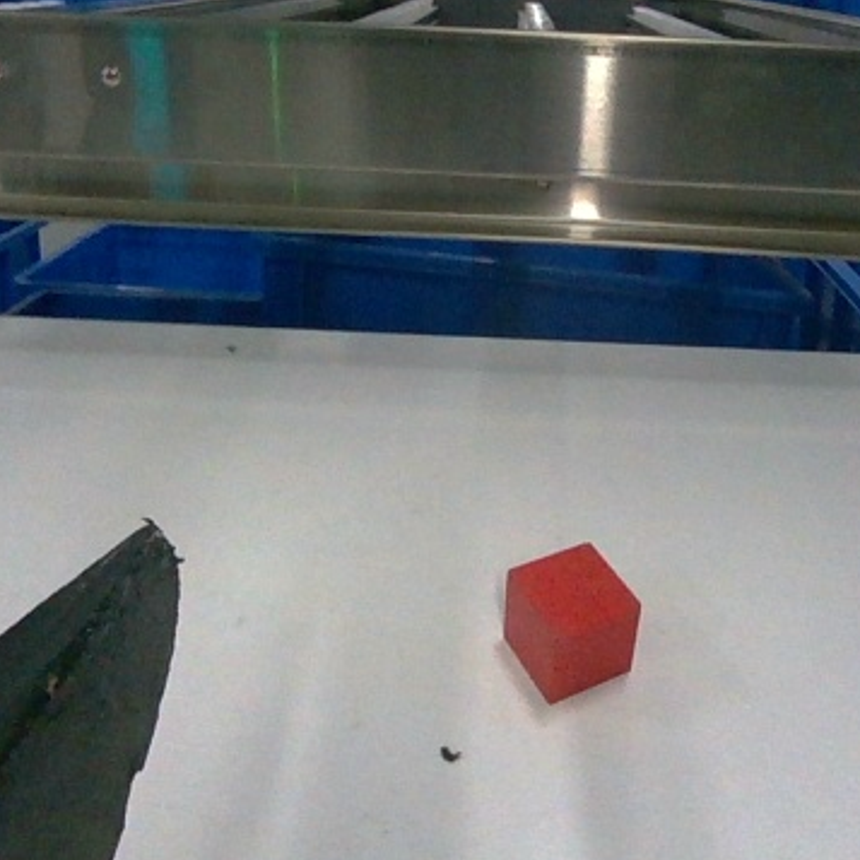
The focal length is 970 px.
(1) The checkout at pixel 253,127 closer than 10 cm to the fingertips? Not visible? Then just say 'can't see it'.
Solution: can't see it
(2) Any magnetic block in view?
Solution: yes
